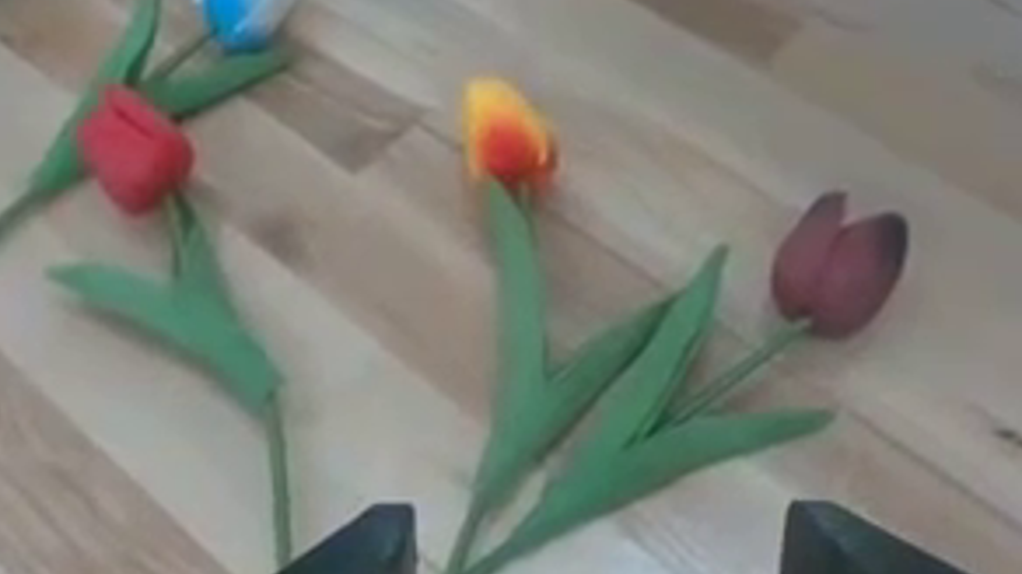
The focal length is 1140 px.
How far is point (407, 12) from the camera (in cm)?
46.2
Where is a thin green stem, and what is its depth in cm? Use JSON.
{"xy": [789, 330], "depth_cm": 37.6}
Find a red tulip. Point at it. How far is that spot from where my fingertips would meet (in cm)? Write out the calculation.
Where the fingertips would meet: at (609, 543), depth ≈ 10.9 cm
Red tulip: at (834, 271), depth ≈ 35.1 cm
Ahead = object depth − fingertip depth = 35.1 − 10.9 = 24.2 cm
Right of the fingertips ≈ 9.3 cm
Down from the fingertips ≈ -4.2 cm
Total distance = √(ahead² + right² + down²) = √(24.2² + 9.3² + (-4.2)²) = 26.3 cm
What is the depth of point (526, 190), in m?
0.40
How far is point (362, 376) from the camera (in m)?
0.38
